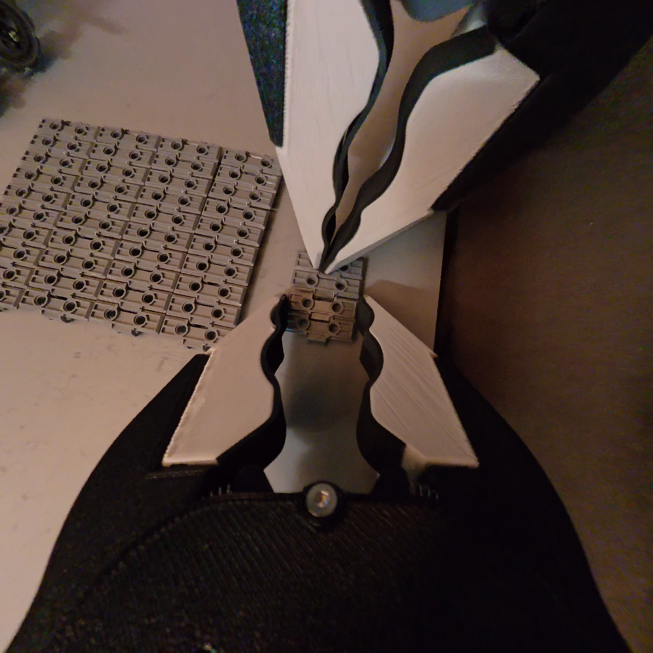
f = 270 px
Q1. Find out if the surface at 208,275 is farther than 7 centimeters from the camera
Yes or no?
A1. Yes.

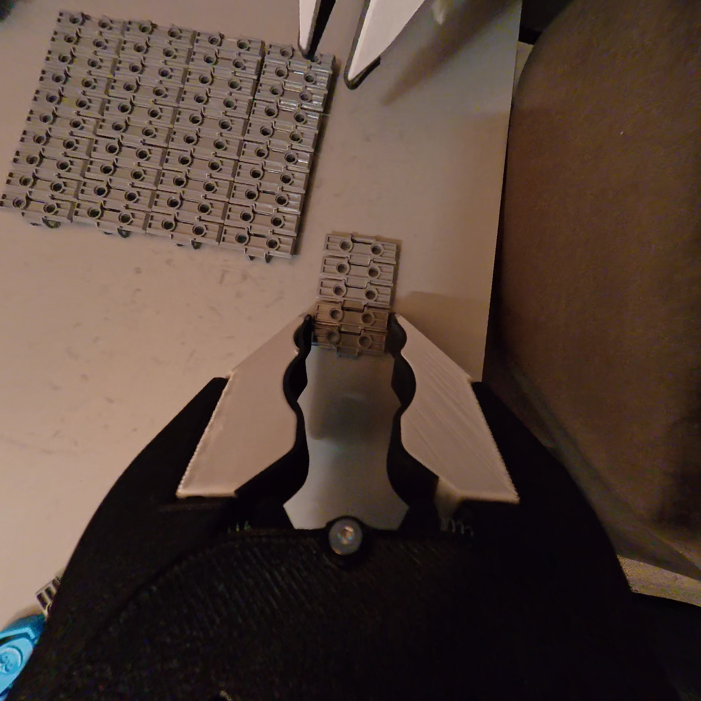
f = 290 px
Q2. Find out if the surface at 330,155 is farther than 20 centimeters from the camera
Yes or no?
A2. No.

